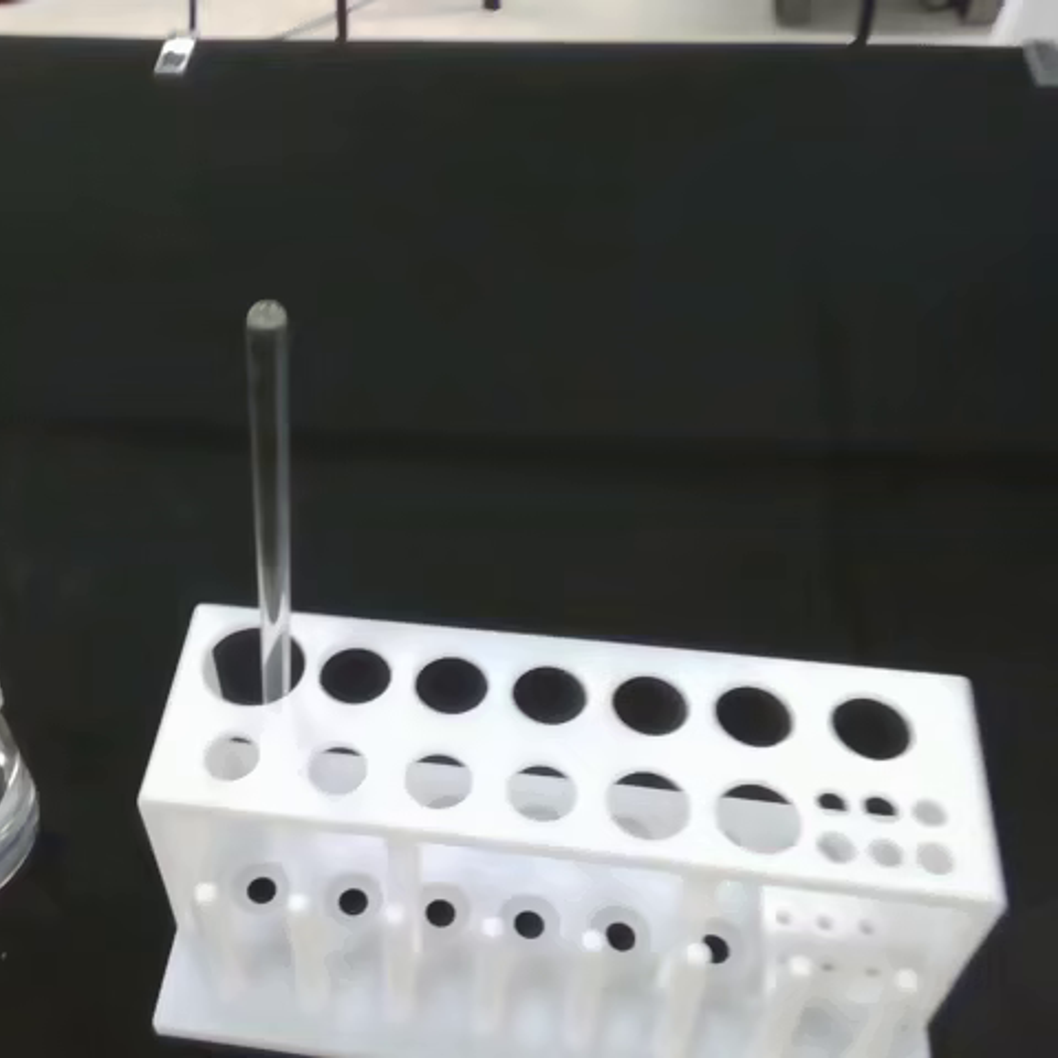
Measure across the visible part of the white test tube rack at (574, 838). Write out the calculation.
Physical span ≈ 22.6 cm
Opposite edges: (141, 815), (1003, 903)
Span in pixels = √((1003 − 141)² + (903 − 815)²) = 866 px
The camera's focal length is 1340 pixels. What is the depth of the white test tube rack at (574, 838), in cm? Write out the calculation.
Depth = focal length × physical span / span in pixels = 1340 × 22.6 / 866 = 35.0 cm
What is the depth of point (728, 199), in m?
0.688
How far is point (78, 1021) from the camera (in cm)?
42.2
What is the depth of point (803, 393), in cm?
59.3
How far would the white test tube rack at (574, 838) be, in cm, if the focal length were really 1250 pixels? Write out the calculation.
Depth = focal length × physical span / span in pixels = 1250 × 22.6 / 866 = 32.6 cm
